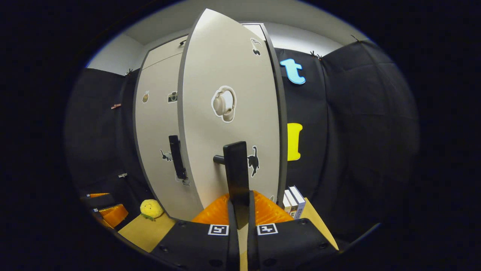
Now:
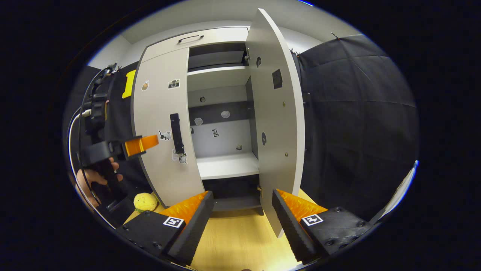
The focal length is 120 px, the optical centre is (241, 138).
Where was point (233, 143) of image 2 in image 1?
hidden
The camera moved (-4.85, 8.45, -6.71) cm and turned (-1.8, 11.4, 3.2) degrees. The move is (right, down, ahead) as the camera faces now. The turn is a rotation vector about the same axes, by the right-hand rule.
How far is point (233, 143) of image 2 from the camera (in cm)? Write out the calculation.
Match in image 1: hidden, so can't triangulate
Depth ≈ 71.7 cm
